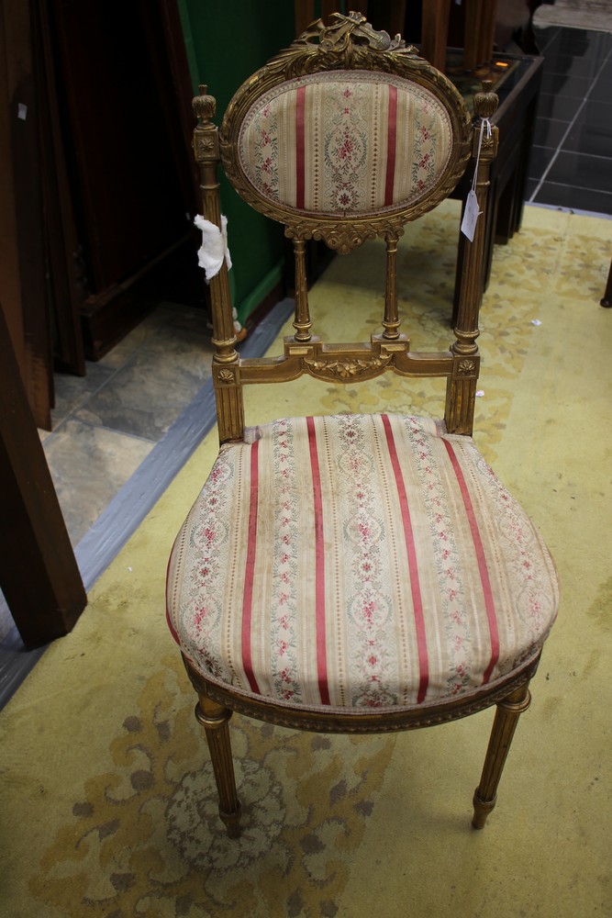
Input: Depth comparison between the point at [0, 194] and the price tag on string seen at [472, 195]: which is farther?
Output: The point at [0, 194]
Input: Camera distance of the seat cushion seen at [357, 566], in m?
Output: About 1.54 metres
Input: I want the one farther from the camera, the point at [551, 690] or the point at [183, 580].
Output: The point at [551, 690]
